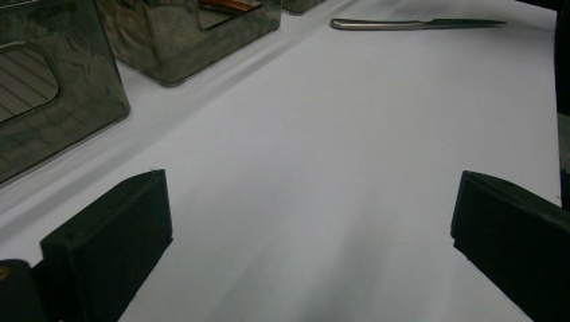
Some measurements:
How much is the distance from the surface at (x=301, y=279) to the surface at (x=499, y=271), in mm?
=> 82 mm
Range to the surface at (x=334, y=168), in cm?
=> 18.2 cm
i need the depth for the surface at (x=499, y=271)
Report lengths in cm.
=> 7.3 cm
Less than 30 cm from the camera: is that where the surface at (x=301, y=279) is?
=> yes
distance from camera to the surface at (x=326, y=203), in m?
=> 0.164 m
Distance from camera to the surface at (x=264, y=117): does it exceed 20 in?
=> no
